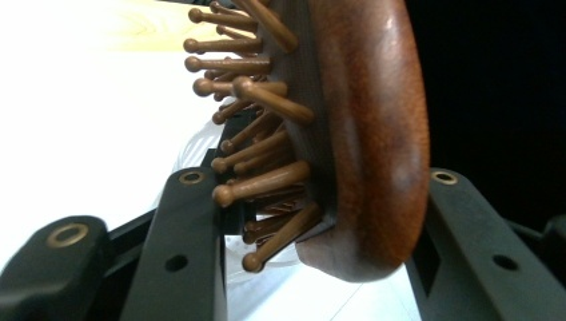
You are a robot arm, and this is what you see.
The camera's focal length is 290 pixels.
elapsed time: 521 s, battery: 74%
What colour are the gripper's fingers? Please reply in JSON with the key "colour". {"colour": "black"}
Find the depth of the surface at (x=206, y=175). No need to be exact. Roughly 3 in
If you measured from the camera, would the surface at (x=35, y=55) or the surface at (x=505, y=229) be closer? The surface at (x=505, y=229)
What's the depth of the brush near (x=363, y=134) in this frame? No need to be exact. Roughly 2 in
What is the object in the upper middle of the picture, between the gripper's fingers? It is a wooden hairbrush with rounded pin bristles.
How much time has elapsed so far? The elapsed time is 521 seconds.
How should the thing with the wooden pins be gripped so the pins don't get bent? Hold it by its solid wooden body.
